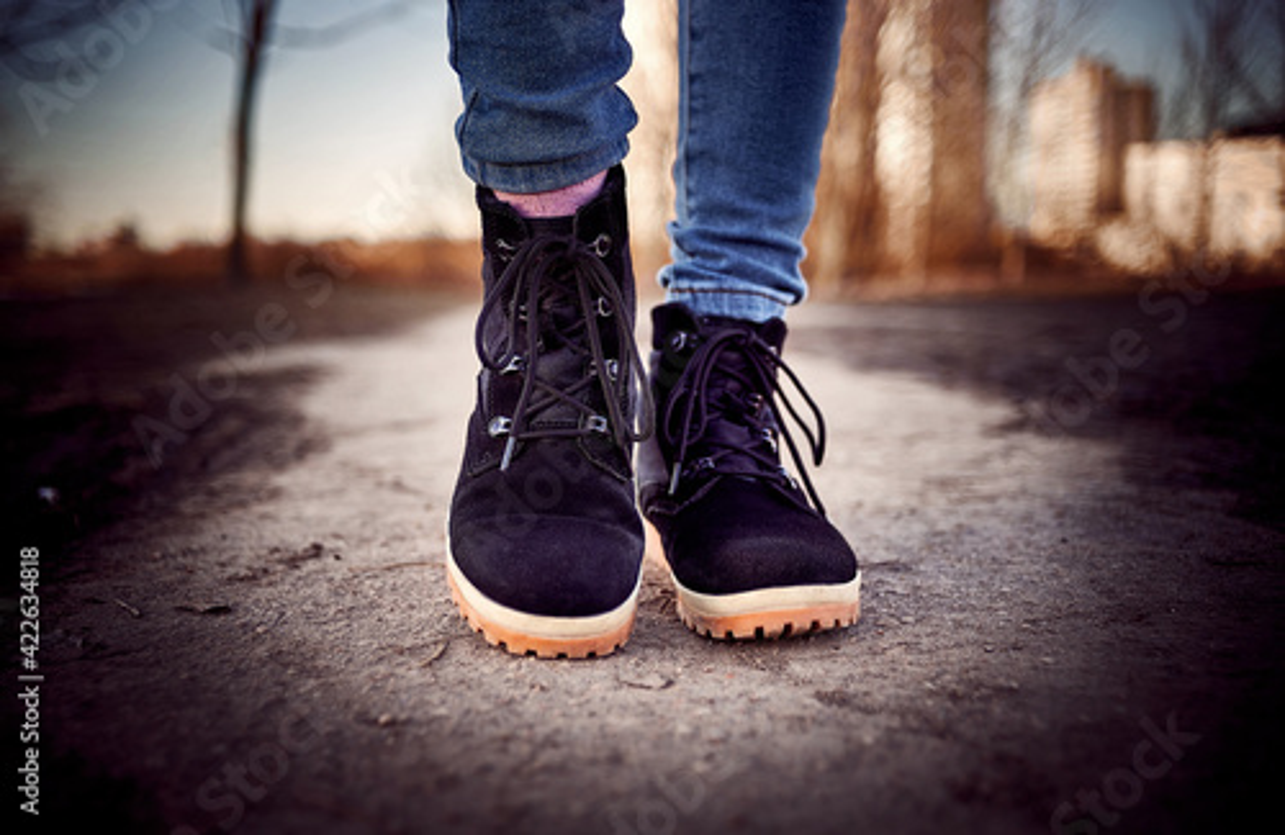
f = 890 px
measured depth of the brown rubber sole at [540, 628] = 0.457m
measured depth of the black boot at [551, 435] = 0.533m
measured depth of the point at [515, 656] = 0.467m
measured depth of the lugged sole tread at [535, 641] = 0.459m
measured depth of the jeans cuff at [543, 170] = 0.505m
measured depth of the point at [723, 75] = 0.581m
